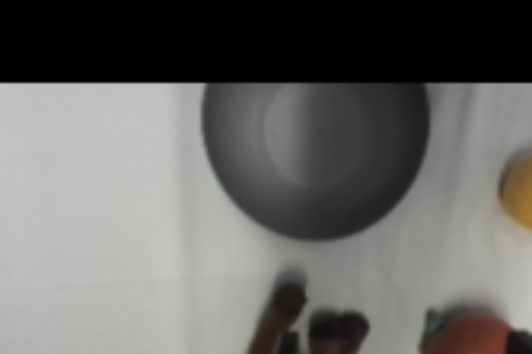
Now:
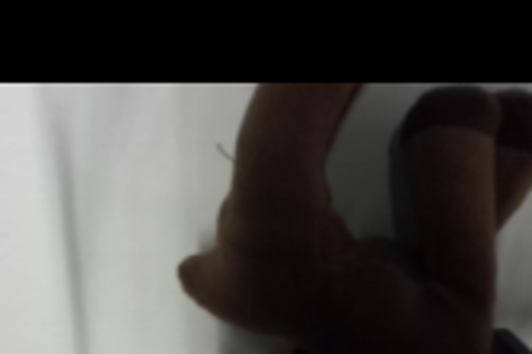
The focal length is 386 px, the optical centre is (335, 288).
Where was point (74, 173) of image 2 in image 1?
[190, 336]
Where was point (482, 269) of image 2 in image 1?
out of view
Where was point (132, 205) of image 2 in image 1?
[211, 347]
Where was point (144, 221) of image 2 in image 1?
[216, 353]
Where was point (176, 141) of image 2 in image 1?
[229, 326]
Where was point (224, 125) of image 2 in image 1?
[247, 321]
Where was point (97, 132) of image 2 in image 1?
[200, 322]
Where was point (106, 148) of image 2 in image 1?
[203, 328]
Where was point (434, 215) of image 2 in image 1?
out of view
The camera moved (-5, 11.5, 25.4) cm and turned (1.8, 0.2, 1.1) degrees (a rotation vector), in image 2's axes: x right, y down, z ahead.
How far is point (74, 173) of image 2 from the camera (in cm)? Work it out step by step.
Same point in image 1: (190, 336)
Lens distortion: small
Corrected for the turn = (190, 336) rotated by (-1.8, -0.2, -1.1) degrees = (189, 351)
Parallax in y = 351 - 173 = 178 px
Pixels from centre = 351 - 288 = 63 px
Depth = (focal length * move down - pixels from centre * move ahead) / parallax = (386 * 11.5 - 63 * 25.4) / 178 = (4439 - 1600.2) / 178 = 2838.8 / 178 = 15.9 cm
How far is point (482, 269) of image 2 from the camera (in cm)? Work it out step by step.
Same point in image 1: out of view, so can't triangulate
Depth ≈ 11.5 cm
